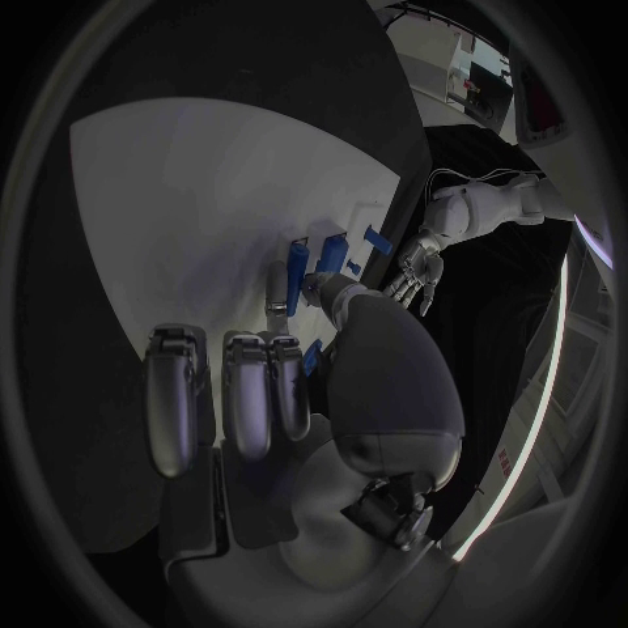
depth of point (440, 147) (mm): 803
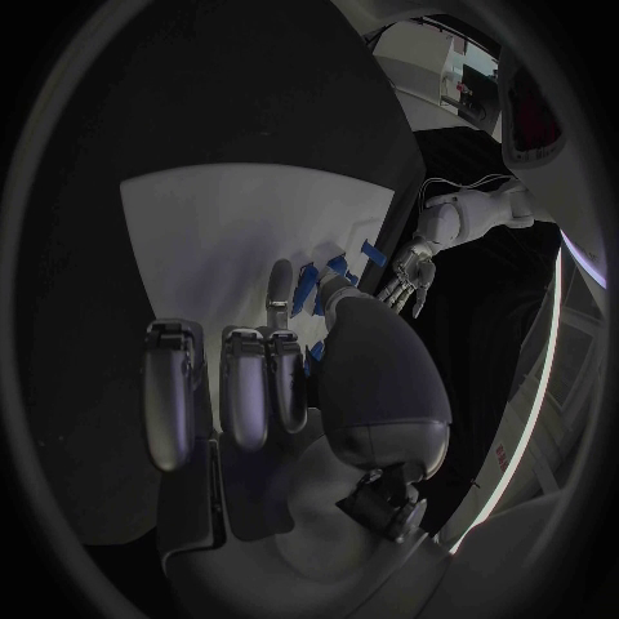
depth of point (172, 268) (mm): 73
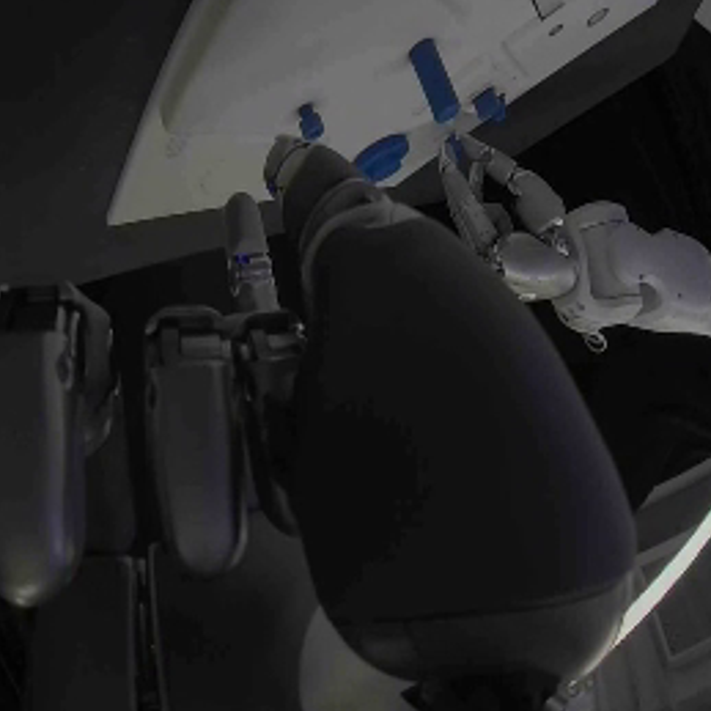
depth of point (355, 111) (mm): 211
